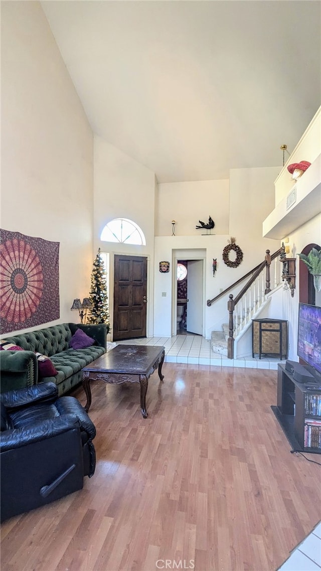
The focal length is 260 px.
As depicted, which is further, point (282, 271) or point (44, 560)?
point (282, 271)

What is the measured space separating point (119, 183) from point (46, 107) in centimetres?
233

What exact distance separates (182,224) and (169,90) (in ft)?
10.4

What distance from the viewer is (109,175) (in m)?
6.27

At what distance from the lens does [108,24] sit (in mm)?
4066

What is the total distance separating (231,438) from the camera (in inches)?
98.5

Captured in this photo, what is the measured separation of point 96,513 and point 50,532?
11.0 inches

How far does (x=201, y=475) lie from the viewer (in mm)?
2023

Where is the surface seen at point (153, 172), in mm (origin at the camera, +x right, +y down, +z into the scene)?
(-194, -3011, 6836)

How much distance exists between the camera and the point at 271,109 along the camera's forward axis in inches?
189

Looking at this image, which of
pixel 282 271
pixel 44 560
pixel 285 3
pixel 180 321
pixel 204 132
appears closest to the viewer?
pixel 44 560

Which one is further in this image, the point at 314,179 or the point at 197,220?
the point at 197,220

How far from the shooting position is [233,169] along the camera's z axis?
651cm

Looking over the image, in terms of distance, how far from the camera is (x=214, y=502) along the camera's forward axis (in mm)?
1784

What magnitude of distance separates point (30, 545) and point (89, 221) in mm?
5390

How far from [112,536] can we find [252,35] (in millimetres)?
5849

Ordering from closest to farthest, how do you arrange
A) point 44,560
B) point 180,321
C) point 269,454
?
point 44,560
point 269,454
point 180,321

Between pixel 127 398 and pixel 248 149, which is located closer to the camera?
pixel 127 398

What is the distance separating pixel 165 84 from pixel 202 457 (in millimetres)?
5776

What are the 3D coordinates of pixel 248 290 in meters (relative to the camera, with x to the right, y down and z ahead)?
(1.92, 0.10, 5.63)

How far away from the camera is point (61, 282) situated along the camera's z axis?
4.77 m

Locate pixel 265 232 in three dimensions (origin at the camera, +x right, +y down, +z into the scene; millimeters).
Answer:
(1992, -1013, 4867)

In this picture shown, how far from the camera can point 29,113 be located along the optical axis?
3811 mm
